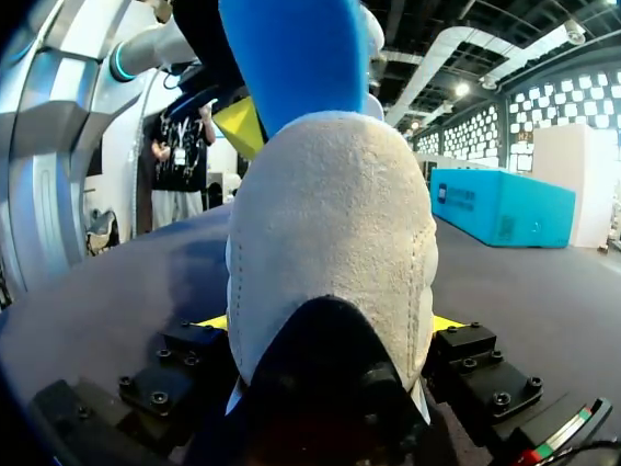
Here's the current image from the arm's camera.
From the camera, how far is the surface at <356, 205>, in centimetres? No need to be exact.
About 6 cm

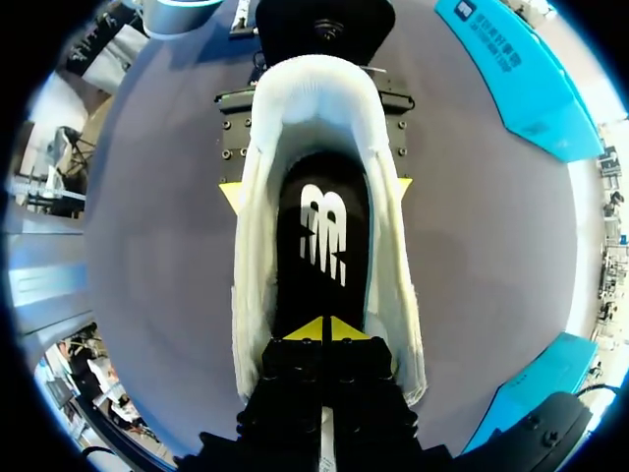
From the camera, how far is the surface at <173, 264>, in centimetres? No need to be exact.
About 16 cm

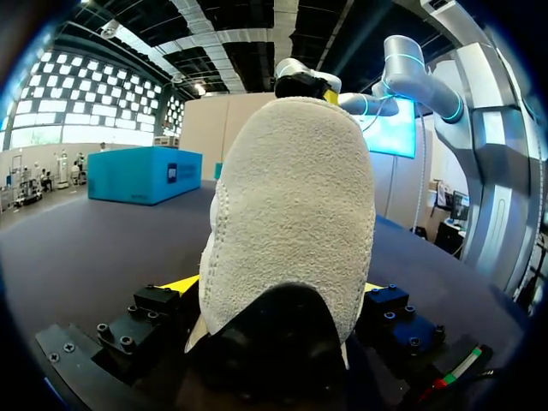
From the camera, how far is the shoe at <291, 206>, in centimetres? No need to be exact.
About 5 cm

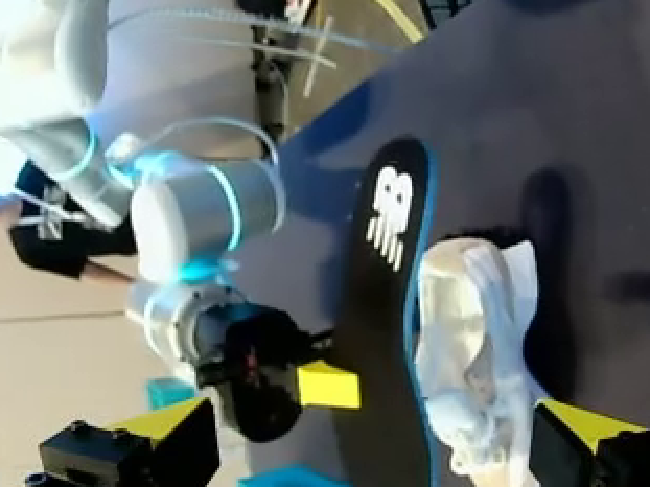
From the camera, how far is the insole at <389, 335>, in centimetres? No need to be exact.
About 24 cm

